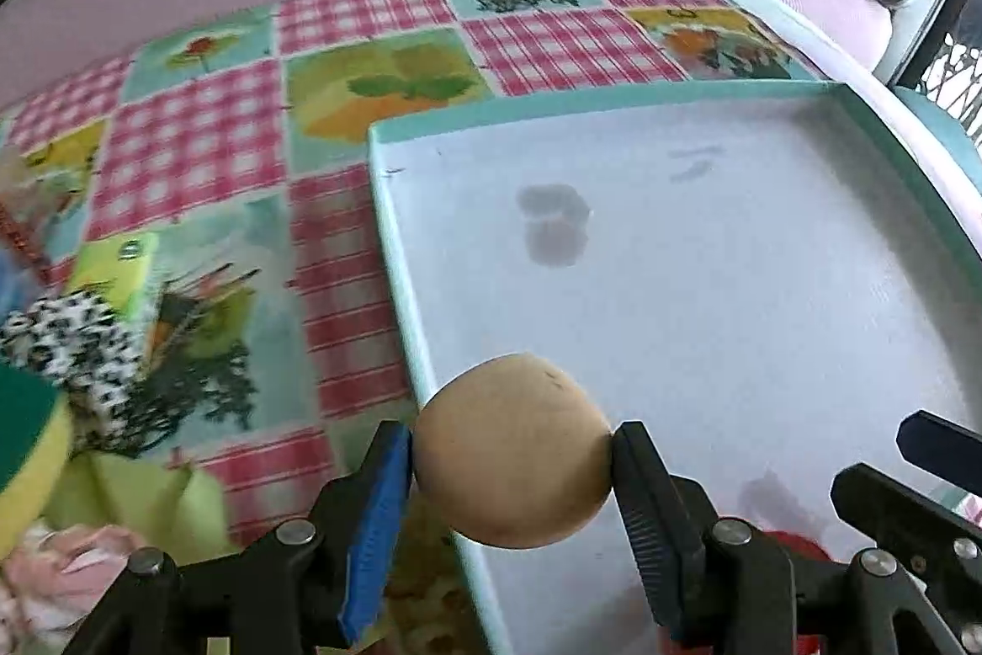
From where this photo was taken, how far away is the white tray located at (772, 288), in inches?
8.2 inches
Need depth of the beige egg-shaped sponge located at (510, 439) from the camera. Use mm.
114 millimetres
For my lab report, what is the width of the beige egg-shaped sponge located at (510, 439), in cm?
4.4 centimetres
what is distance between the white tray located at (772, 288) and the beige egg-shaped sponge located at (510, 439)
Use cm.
15.6 centimetres
